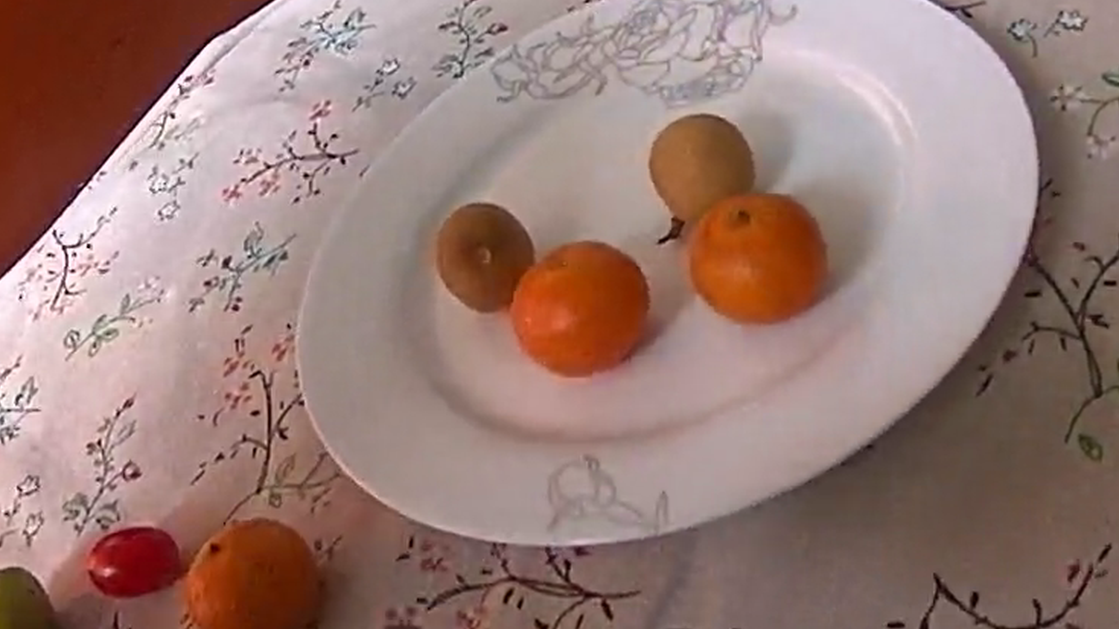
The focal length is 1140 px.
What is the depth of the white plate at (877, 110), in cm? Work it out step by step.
Physical size: about 20.0 cm
Edges: (315, 427), (1016, 88)
Size in pixels = sqrt((1016 - 315)^2 + (427 - 88)^2) = 779 px
Distance from the camera = focal length * physical size / size in pixels = 1140 * 20.0 / 779 = 29.3 cm
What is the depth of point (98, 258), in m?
0.428
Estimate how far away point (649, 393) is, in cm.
26.3
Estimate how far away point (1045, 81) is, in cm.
27.7
